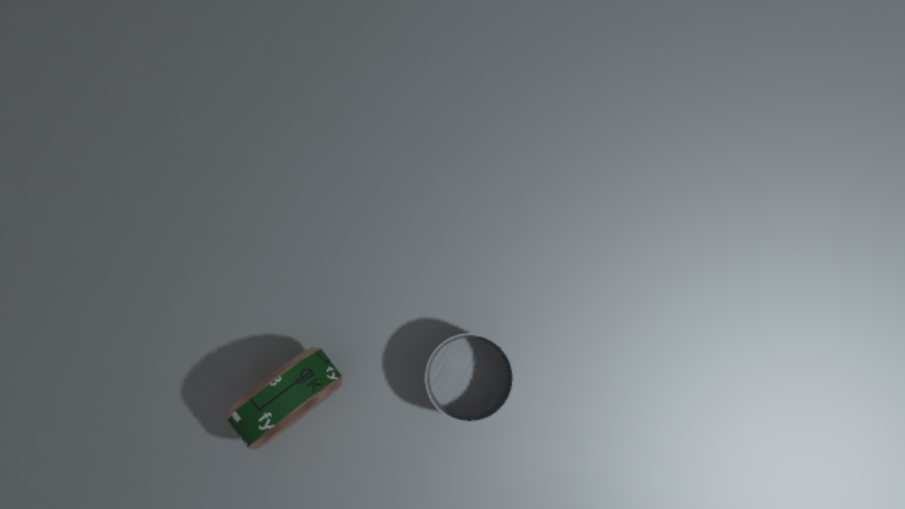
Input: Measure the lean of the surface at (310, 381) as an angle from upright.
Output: About 53°.
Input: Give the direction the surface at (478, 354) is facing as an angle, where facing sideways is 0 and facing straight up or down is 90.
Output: About 90°.
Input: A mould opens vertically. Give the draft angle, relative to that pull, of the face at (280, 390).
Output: About 83°.
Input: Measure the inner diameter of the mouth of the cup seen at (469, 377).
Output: About 2.4 inches.
